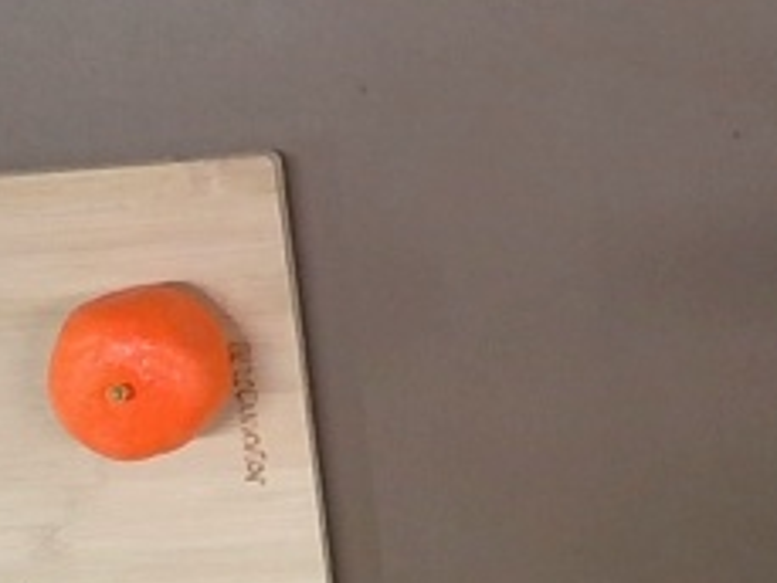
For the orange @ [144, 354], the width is 7.5 cm.
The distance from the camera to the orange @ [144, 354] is 54.1 cm.
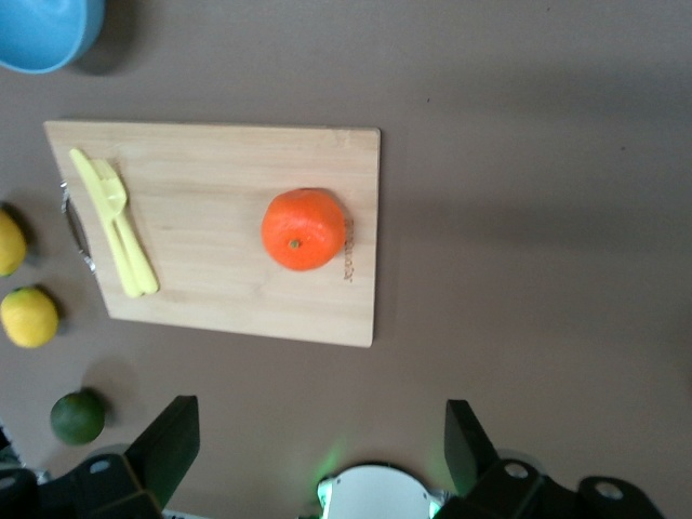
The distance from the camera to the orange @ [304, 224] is 35.5 cm.
